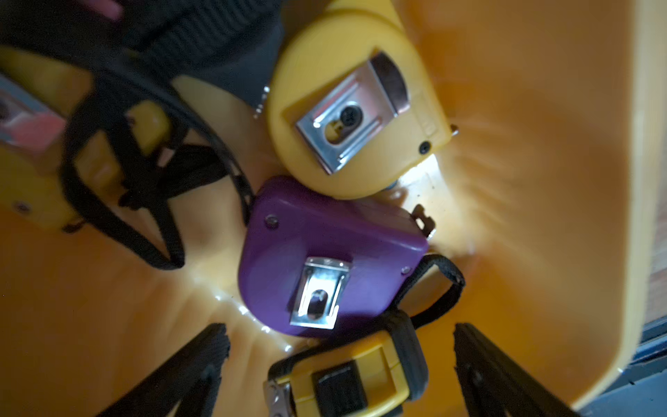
ok so the spot at pixel (166, 320) and the storage box @ (541, 181), which one is further away from the camera in this shot
1) the storage box @ (541, 181)
2) the spot at pixel (166, 320)
2) the spot at pixel (166, 320)
ok so the spot at pixel (261, 211) and the spot at pixel (573, 148), which one is further away from the camera in this shot
1) the spot at pixel (573, 148)
2) the spot at pixel (261, 211)
2) the spot at pixel (261, 211)
What's the distance to the lower-middle tape measure @ (343, 378) from the camera position?
1) 3.8in
2) 1.8in
1) 3.8in
distance from camera to the spot at pixel (300, 179)?
1) 3.2in
2) 2.2in
1) 3.2in
Depth estimate for the spot at pixel (463, 84), please.
1) 5.2in
2) 3.2in
2) 3.2in
